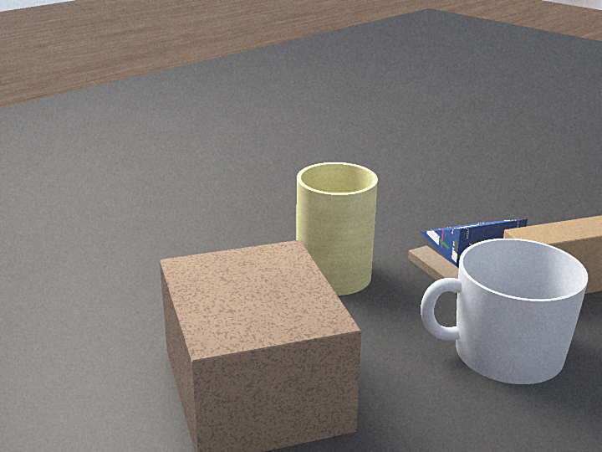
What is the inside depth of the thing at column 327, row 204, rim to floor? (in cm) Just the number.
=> 9.1
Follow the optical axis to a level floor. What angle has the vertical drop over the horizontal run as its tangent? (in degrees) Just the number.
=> 27
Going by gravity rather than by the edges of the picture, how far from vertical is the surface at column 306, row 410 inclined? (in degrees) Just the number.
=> 0
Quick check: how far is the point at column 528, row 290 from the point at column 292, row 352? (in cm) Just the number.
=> 24.4
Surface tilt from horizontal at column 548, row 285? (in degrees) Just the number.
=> 86
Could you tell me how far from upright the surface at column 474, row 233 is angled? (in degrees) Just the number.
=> 0
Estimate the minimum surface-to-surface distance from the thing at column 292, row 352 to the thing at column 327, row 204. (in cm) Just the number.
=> 5.8
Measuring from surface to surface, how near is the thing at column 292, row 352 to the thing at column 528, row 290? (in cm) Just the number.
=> 7.8
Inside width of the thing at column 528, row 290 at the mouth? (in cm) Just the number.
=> 8.8
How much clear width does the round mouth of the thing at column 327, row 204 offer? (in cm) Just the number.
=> 6.3
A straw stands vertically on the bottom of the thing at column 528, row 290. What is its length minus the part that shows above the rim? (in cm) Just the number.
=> 6.9
